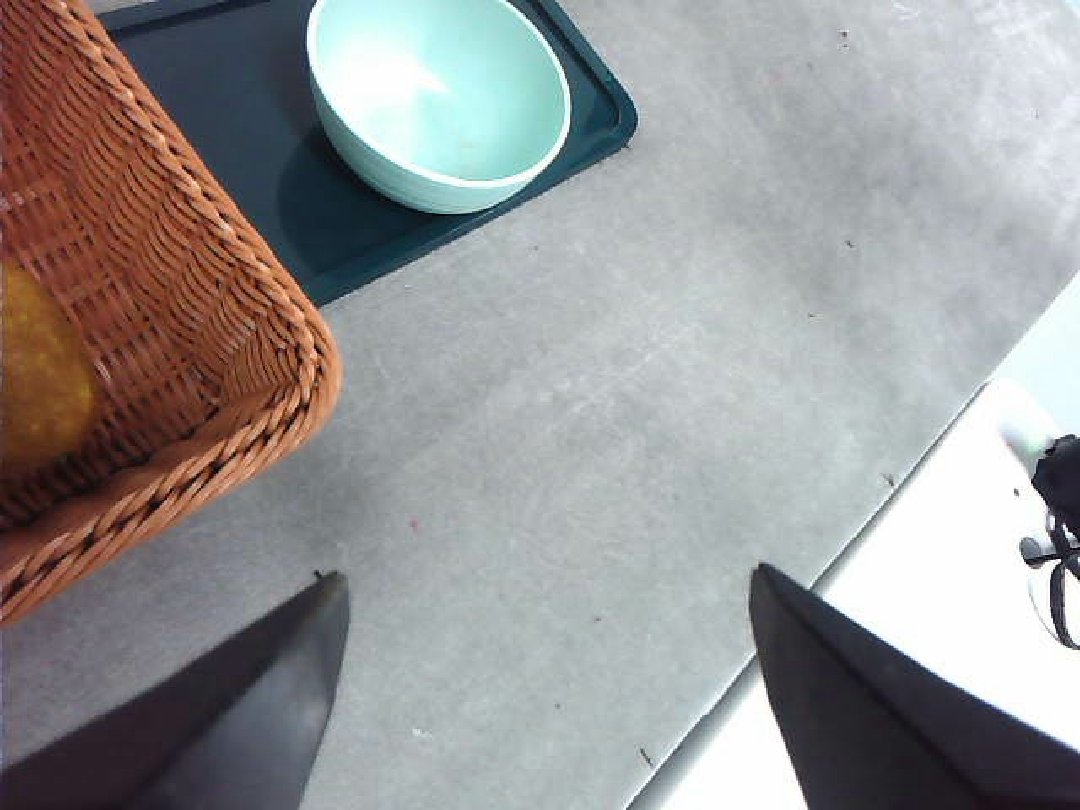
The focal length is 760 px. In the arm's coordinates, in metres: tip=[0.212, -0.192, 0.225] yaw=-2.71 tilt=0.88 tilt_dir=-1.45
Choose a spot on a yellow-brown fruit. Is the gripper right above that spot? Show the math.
Yellow-brown fruit: at (37, 385)
Going straight down, the gripper lands at: (373, 708)
Offset right in the picture ≈ -0.122 m
Offset up in the picture ≈ 0.086 m
Picture right, in the arm's axes = (cos(yaw), sin(yaw)) = (cos(-2.71), sin(-2.71)) = (-0.908, -0.418)
Picture up, in the arm's axes = (-sin(yaw), cos(yaw)) = (0.418, -0.908)
Move = offset right · picture right + offset up · picture up = -0.122 · (-0.908, -0.418) + 0.086 · (0.418, -0.908) = (0.147, -0.027) m
Target = tip + move = (0.212, -0.192) + (0.147, -0.027) = (0.359, -0.219) m
Distance to move = √(0.147² + (-0.027)²) = 0.149 m
Lined up (within 0.02 m)? 0.149 ≥ 0.02, so no
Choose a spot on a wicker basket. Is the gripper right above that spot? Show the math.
Wicker basket: at (169, 304)
Going straight down, the gripper lands at: (373, 708)
Offset right in the picture ≈ -0.098 m
Offset up in the picture ≈ 0.141 m
Picture right, in the arm's axes = (cos(yaw), sin(yaw)) = (cos(-2.71), sin(-2.71)) = (-0.908, -0.418)
Picture up, in the arm's axes = (-sin(yaw), cos(yaw)) = (0.418, -0.908)
Move = offset right · picture right + offset up · picture up = -0.098 · (-0.908, -0.418) + 0.141 · (0.418, -0.908) = (0.148, -0.087) m
Target = tip + move = (0.212, -0.192) + (0.148, -0.087) = (0.360, -0.279) m
Distance to move = √(0.148² + (-0.087)²) = 0.172 m
Lined up (within 0.02 m)? 0.172 ≥ 0.02, so no
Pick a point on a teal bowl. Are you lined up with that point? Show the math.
Teal bowl: at (442, 97)
Going straight down, the gripper lands at: (373, 708)
Offset right in the picture ≈ 0.002 m
Offset up in the picture ≈ 0.295 m
Picture right, in the arm's axes = (cos(yaw), sin(yaw)) = (cos(-2.71), sin(-2.71)) = (-0.908, -0.418)
Picture up, in the arm's axes = (-sin(yaw), cos(yaw)) = (0.418, -0.908)
Move = offset right · picture right + offset up · picture up = 0.002 · (-0.908, -0.418) + 0.295 · (0.418, -0.908) = (0.121, -0.269) m
Target = tip + move = (0.212, -0.192) + (0.121, -0.269) = (0.333, -0.461) m
Distance to move = √(0.121² + (-0.269)²) = 0.295 m
Lined up (within 0.02 m)? 0.295 ≥ 0.02, so no
